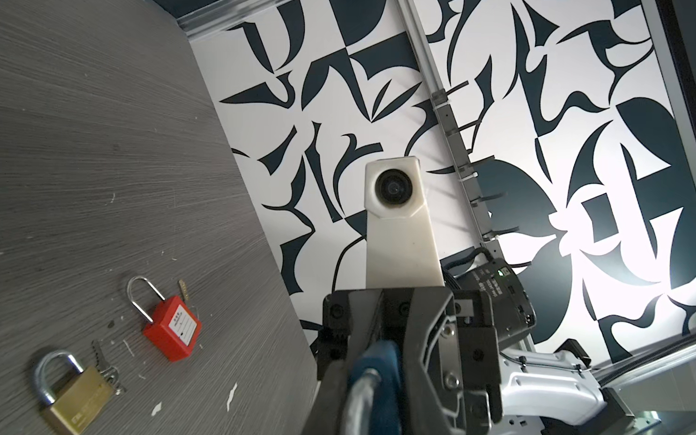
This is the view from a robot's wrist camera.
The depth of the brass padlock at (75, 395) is twenty-four centimetres.
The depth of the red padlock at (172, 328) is thirty-two centimetres.
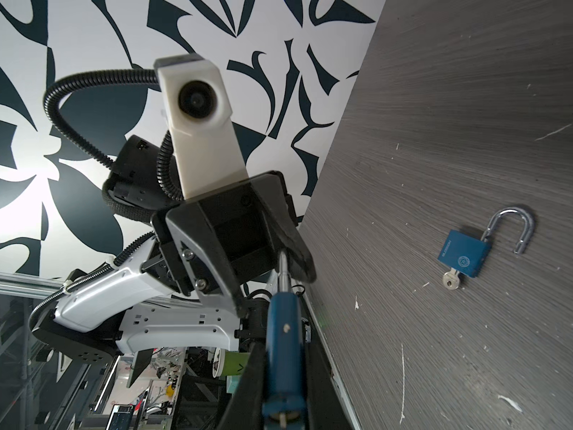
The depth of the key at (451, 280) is twenty-five centimetres.
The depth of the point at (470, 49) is thirty-one centimetres.
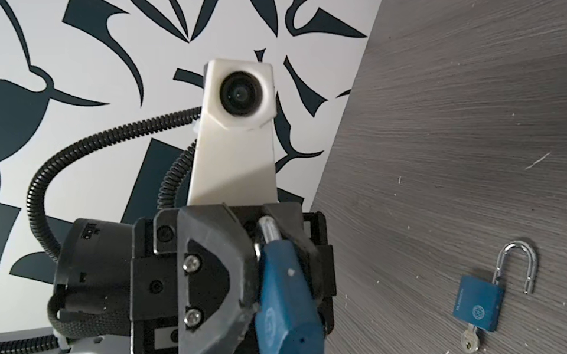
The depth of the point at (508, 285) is thirty centimetres.
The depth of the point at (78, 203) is sixty-nine centimetres.
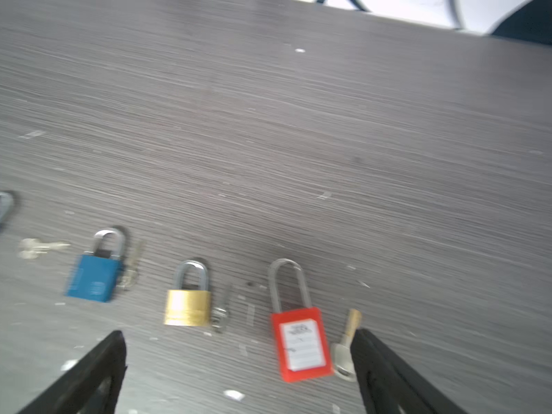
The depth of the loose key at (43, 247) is nineteen centimetres.
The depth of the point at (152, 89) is twenty-eight centimetres.
